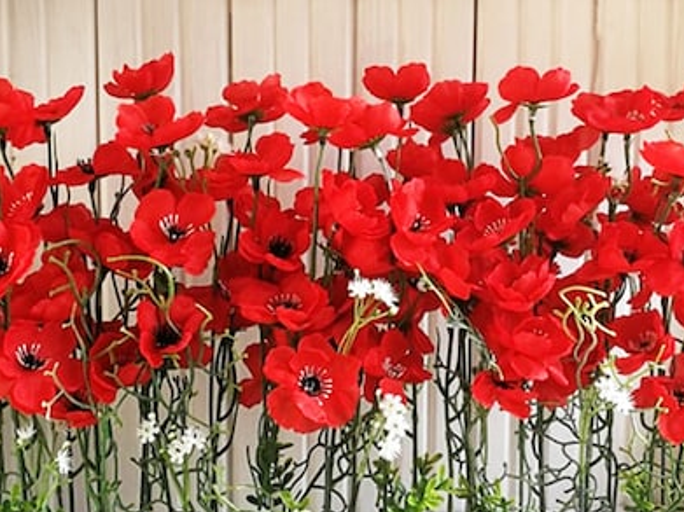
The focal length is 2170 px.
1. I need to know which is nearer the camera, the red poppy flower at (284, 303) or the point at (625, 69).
red poppy flower at (284, 303)
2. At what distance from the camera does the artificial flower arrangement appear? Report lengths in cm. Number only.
112.0
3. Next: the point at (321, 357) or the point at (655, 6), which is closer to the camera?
point at (321, 357)
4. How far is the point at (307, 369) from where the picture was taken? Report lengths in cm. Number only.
111.2
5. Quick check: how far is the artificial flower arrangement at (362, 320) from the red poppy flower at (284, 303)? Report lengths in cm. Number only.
4.3
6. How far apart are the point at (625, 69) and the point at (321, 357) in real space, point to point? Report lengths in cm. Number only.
33.5
